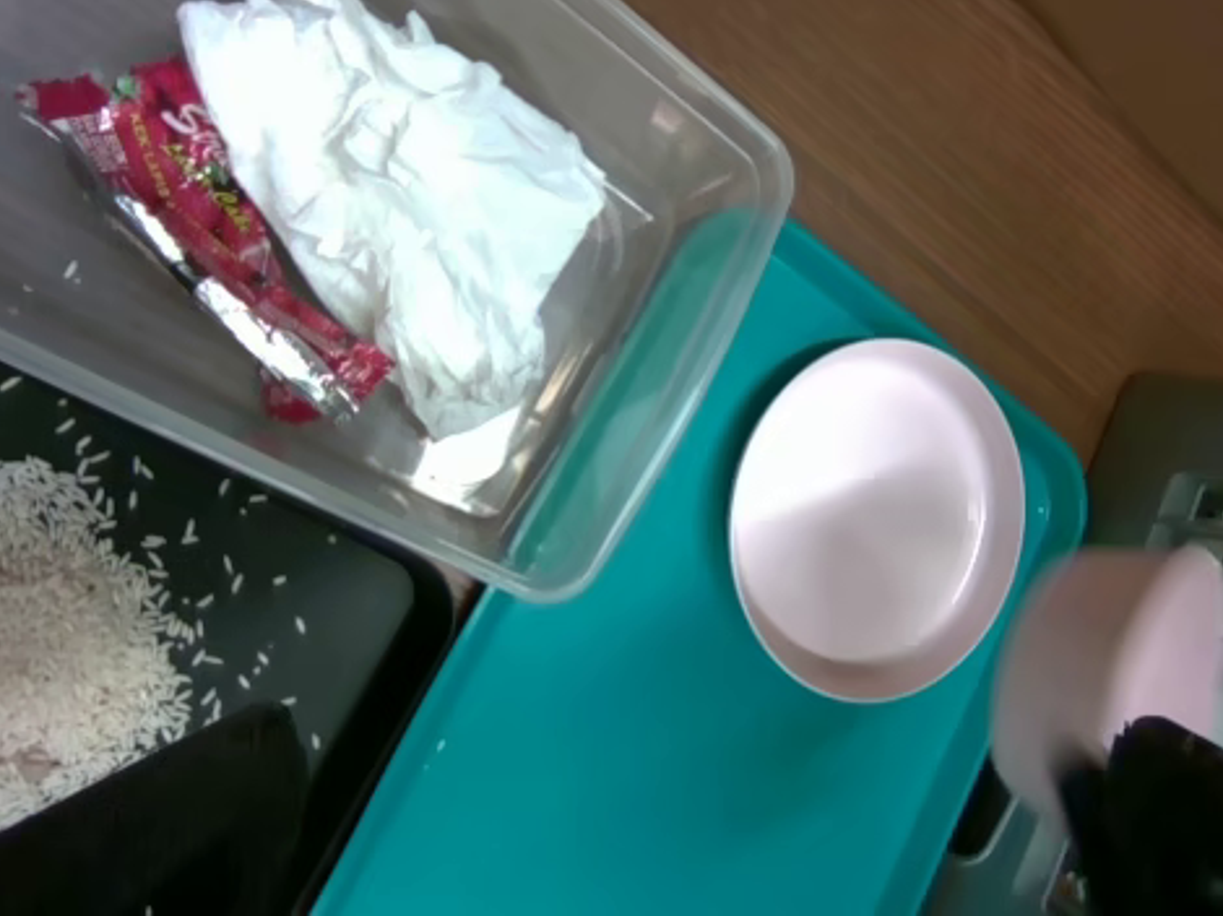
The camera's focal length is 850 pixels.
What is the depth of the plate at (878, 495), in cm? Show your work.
Real span: about 18.7 cm
Edges: (876, 342), (876, 701)
Apparent span = 701 - 342 = 359 px
Depth = focal length * real span / apparent span = 850 * 18.7 / 359 = 44.3 cm
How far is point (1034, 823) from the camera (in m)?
0.457
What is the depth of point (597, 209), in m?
0.360
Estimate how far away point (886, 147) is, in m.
0.449
